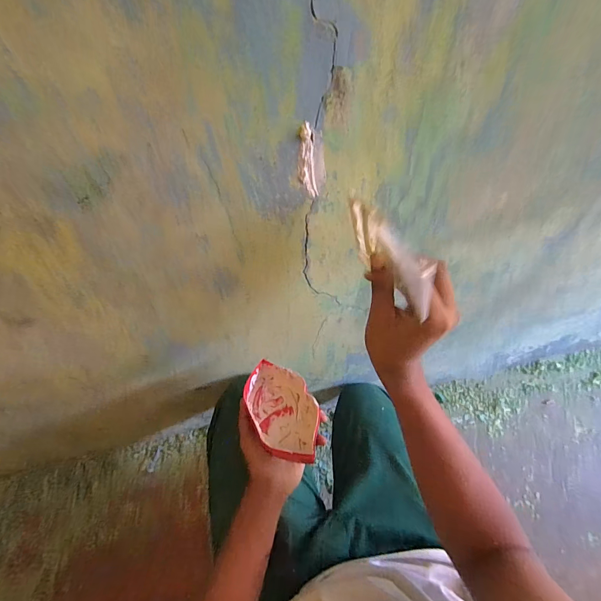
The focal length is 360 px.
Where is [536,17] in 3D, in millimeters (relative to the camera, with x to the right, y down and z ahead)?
(169, -202, 263)

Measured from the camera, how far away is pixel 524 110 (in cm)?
32.2

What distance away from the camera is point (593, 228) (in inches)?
19.74

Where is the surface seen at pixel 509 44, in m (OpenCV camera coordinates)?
(0.155, -0.190, 0.272)

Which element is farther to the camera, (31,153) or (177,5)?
(31,153)

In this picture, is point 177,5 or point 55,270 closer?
point 177,5

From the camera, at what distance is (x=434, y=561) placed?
1.550 feet

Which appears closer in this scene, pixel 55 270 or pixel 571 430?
pixel 55 270

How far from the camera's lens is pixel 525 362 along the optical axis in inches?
37.60

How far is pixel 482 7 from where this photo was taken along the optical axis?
0.25m

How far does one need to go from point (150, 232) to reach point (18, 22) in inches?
6.33

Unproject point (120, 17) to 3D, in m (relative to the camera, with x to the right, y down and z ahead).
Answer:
(-0.103, -0.161, 0.209)

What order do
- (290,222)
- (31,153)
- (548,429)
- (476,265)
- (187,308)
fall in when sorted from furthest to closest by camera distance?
(548,429), (476,265), (187,308), (290,222), (31,153)

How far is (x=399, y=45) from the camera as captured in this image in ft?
0.84

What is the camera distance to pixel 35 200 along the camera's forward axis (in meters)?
0.28

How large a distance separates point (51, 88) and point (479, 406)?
3.292ft

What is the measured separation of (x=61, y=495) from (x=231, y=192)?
784mm

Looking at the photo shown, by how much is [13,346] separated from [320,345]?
0.41 m

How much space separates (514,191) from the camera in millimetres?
399

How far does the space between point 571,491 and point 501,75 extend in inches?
36.15

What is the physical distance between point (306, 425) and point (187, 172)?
356mm

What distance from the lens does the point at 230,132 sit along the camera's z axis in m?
0.28

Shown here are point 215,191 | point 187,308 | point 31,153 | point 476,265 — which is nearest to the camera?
point 31,153
